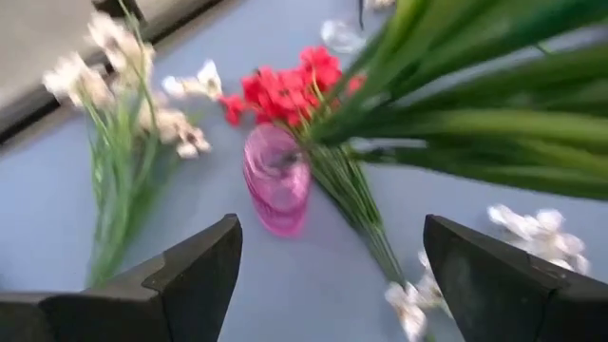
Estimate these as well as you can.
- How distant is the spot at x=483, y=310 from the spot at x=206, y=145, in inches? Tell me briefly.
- About 9.7 inches apart.
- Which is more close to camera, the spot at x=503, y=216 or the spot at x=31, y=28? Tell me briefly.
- The spot at x=503, y=216, by the look of it.
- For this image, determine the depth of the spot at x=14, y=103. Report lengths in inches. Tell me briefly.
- Somewhere near 11.1 inches.
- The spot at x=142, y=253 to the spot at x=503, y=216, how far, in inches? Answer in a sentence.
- It comes to 11.8 inches.
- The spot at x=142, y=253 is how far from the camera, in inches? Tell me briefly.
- Roughly 9.8 inches from the viewpoint.
